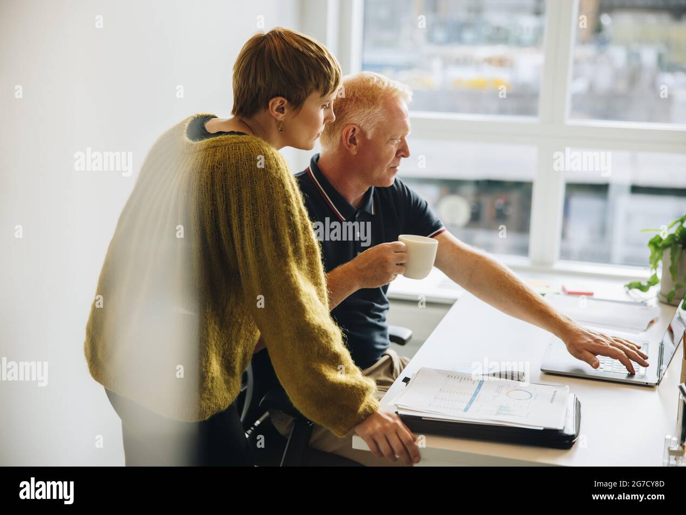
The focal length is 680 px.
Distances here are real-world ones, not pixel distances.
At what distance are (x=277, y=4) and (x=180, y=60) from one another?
0.71 meters

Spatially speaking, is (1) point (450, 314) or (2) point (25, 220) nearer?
(2) point (25, 220)

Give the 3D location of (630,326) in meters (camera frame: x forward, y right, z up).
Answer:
(1.85, 0.78, -0.19)

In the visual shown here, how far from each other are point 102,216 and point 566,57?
6.05 ft

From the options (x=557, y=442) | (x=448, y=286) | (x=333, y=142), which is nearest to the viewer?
(x=557, y=442)

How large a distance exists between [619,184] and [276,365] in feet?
6.98

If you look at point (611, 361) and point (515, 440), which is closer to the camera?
point (515, 440)

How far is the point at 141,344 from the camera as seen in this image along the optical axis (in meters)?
1.16

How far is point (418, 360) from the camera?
1.56 meters

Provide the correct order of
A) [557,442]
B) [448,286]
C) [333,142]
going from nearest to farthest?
[557,442] < [333,142] < [448,286]

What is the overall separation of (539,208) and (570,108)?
1.34 ft

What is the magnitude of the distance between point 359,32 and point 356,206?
4.39ft

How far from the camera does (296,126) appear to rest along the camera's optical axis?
1.23m

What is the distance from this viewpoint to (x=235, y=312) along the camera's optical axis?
1172 millimetres

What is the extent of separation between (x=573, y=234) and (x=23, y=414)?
2179mm

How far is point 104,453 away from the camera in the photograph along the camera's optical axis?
1.81m

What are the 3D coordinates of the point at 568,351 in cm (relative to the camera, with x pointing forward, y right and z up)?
(159, 52, -22)

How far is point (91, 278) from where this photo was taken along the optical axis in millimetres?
1694

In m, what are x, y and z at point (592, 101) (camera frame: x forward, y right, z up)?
(2.69, 0.98, 0.61)

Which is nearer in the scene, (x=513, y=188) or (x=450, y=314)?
(x=450, y=314)

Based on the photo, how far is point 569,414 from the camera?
1.22 meters

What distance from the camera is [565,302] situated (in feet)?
6.76

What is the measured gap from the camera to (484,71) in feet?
9.20
